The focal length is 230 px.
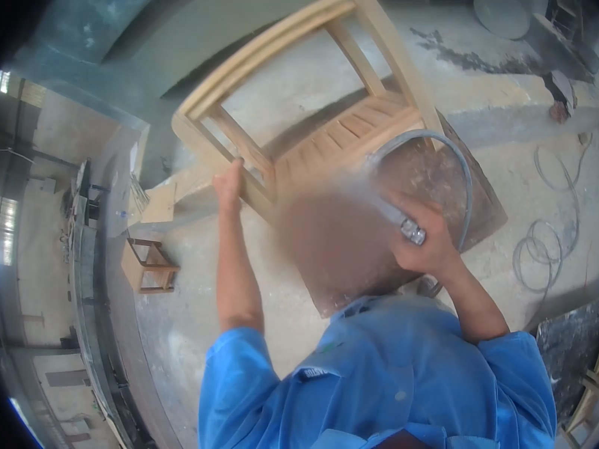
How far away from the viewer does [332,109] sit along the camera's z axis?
0.83 meters

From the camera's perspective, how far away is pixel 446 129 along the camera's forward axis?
0.65 meters

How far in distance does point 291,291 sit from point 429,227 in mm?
1360

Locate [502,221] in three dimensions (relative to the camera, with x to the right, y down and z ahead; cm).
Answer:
(66.1, -1.2, 53.4)

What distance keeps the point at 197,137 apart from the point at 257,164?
0.34m

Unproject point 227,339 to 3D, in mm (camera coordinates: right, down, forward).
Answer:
(-108, 167, 295)

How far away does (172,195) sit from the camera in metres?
1.45

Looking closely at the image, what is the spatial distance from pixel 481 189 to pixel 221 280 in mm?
779

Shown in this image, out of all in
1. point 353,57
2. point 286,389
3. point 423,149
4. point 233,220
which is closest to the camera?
point 286,389

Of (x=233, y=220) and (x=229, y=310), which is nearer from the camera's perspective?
(x=229, y=310)

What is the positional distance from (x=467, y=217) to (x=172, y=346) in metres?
3.07

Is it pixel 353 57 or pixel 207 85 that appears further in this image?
pixel 353 57

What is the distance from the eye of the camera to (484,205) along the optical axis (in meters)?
0.56

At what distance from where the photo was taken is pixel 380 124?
0.51m

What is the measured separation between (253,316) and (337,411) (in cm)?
21.1

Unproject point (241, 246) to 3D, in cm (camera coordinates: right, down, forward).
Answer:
(-11.1, 4.1, 42.6)

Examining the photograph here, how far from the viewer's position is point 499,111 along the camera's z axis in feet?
2.38

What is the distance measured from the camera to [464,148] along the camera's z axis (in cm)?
62.1

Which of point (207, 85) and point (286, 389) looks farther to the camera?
point (207, 85)

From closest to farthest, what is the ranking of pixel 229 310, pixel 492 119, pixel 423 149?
pixel 229 310 → pixel 423 149 → pixel 492 119

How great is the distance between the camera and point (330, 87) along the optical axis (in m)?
1.79

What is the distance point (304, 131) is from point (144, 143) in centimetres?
217.1

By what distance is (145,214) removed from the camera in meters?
1.66
